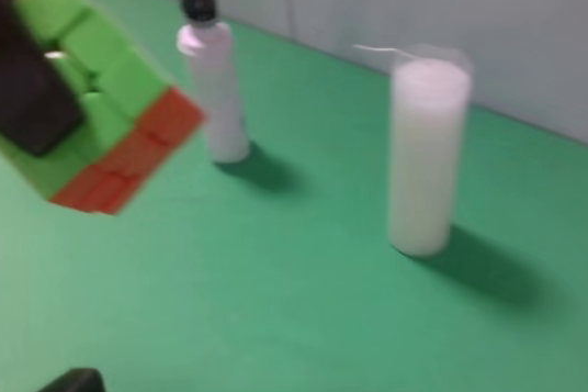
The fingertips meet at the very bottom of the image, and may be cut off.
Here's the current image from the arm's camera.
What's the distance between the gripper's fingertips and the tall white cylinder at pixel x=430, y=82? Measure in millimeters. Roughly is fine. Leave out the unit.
297

